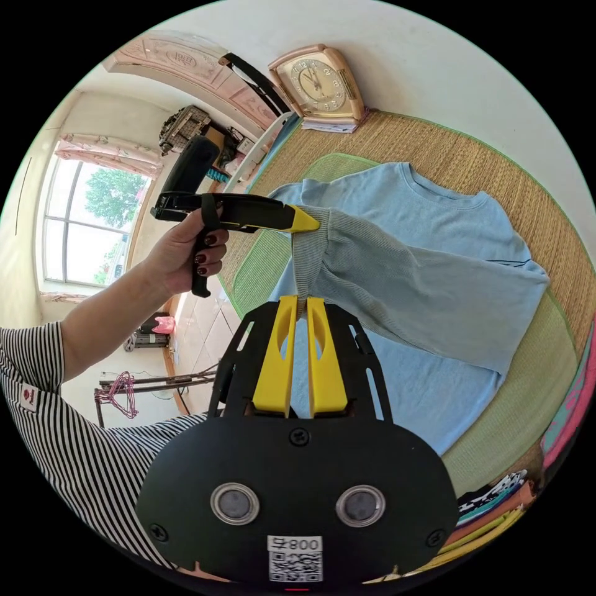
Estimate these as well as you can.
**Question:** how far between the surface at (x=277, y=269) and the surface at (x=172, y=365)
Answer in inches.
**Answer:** 155.6 inches

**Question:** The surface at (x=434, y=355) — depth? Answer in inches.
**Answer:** 11.0 inches

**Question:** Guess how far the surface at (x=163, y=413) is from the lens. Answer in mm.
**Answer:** 2181 millimetres

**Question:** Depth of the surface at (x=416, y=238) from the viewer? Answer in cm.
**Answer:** 32.1 centimetres

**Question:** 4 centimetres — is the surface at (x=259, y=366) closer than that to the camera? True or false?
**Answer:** False

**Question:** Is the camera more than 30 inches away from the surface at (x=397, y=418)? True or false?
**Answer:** False

